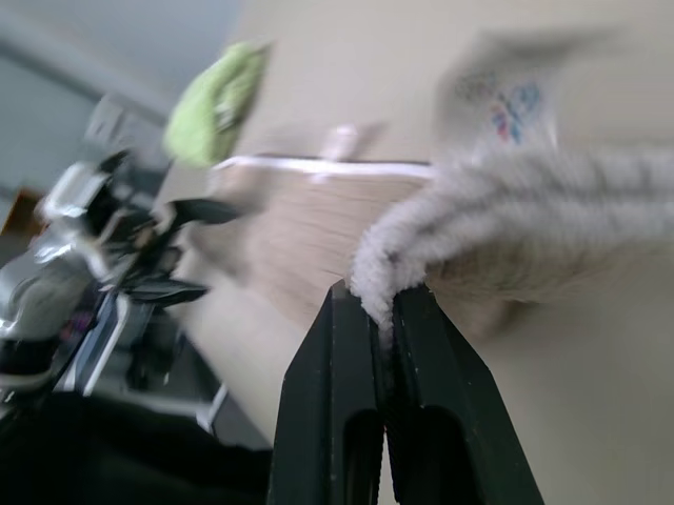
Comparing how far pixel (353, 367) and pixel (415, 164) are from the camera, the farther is pixel (415, 164).
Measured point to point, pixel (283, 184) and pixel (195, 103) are 23.1 cm apart.
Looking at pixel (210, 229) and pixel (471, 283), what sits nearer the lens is pixel (471, 283).
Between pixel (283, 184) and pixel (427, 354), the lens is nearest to pixel (427, 354).
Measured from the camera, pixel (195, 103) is 49.9 cm away.
